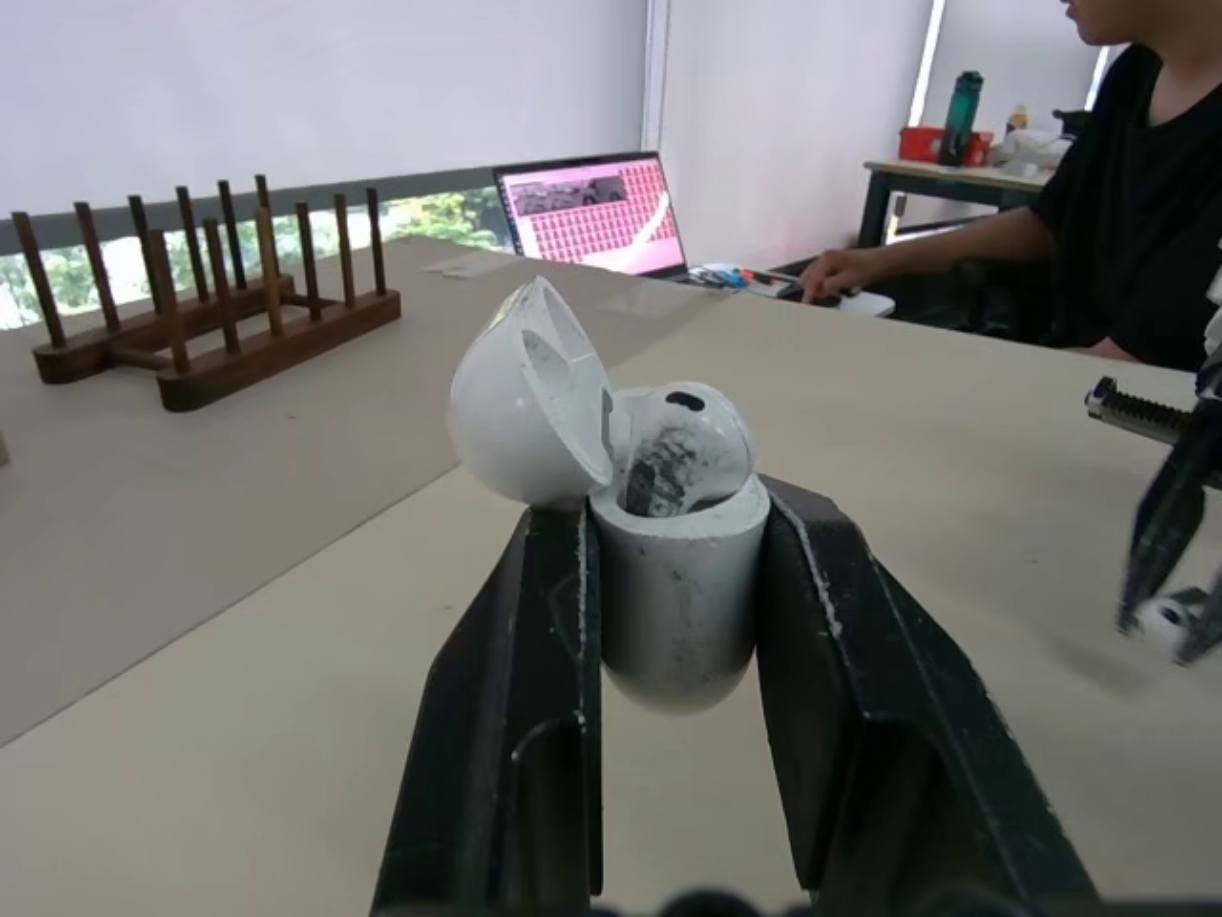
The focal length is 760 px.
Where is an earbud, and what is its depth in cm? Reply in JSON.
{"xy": [690, 444], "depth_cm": 8.7}
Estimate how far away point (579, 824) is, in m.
0.06
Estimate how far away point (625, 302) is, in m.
0.61
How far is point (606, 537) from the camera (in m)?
0.08
